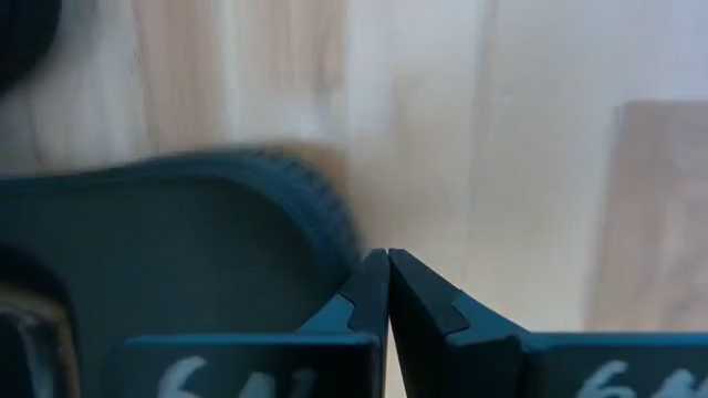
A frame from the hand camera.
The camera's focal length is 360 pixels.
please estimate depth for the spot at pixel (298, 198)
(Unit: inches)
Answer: 5.2 inches
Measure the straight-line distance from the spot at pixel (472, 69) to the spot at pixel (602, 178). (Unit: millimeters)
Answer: 58 millimeters
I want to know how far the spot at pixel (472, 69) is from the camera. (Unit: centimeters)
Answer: 11.7 centimeters
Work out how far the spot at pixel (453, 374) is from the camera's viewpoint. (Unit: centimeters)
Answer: 5.4 centimeters
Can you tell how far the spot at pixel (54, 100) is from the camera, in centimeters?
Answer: 13.9 centimeters
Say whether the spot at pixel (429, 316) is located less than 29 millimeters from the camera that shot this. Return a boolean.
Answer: false
